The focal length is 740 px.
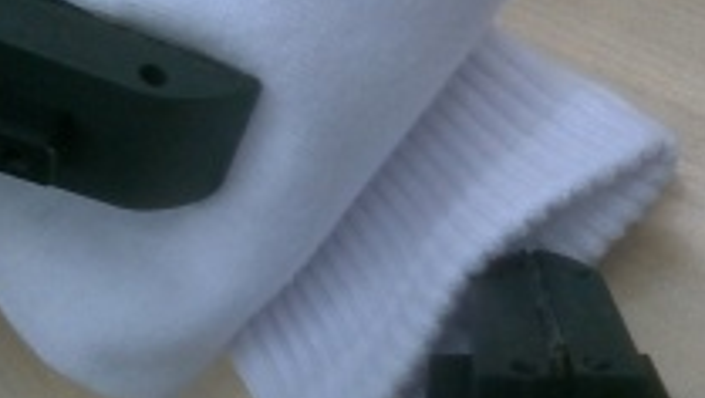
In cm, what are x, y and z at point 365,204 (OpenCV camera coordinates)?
(0.2, 0.1, 9.9)

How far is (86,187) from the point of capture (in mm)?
91

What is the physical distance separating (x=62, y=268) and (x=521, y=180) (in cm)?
6.7

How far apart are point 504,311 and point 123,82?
0.155 feet

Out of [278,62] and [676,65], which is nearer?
[278,62]

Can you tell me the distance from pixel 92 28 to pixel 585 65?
0.253 ft

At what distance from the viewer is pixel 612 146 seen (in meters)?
0.088

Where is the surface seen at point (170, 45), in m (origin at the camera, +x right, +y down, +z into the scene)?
(-0.020, -0.017, 0.089)

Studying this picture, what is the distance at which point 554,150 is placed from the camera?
9.1 centimetres

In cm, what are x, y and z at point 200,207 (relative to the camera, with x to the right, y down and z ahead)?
(-2.0, 0.1, 10.4)

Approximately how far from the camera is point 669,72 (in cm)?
11.6

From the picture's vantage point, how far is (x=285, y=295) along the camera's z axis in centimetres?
10.2

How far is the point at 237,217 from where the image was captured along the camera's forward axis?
10.4 centimetres

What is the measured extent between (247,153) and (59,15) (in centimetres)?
2.6

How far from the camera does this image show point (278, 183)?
0.102 meters

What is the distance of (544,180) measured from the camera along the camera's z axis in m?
0.089

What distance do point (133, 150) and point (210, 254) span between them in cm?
2.4

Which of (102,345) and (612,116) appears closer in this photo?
(612,116)

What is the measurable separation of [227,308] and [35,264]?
2.8cm

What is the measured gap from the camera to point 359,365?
3.59 inches
